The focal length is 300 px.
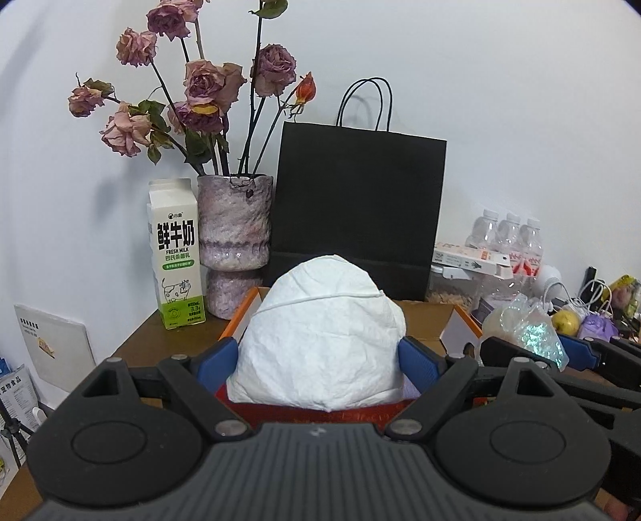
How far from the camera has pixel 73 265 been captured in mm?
583

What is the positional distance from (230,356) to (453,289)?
448mm

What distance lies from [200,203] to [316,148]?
0.20 metres

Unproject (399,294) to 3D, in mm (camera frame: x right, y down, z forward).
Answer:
(128, 44, 465)

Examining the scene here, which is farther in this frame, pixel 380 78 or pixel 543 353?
pixel 380 78

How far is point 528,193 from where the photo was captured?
52.0cm

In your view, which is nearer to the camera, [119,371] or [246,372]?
[119,371]

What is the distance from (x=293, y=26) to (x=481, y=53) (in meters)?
0.39

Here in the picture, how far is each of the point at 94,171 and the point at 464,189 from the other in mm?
805

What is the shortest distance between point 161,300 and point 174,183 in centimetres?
18.0

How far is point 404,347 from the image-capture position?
0.14m

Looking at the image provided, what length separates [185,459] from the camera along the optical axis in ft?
0.15

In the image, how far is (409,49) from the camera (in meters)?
0.44

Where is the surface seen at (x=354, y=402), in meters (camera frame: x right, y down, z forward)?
(0.016, 0.060, 0.123)

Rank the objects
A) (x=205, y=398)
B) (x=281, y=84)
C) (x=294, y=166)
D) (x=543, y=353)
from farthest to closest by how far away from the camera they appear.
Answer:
1. (x=294, y=166)
2. (x=281, y=84)
3. (x=543, y=353)
4. (x=205, y=398)

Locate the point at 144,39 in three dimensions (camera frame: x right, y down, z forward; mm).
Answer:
(-249, -325, 275)

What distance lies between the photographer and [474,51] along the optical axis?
432 mm

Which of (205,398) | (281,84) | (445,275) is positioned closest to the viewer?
(205,398)

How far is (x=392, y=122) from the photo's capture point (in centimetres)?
49.5

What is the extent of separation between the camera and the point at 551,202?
1.714 feet

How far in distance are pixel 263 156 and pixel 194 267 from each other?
0.794ft

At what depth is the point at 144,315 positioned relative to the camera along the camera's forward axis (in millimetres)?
618

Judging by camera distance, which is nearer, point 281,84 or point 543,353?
point 543,353
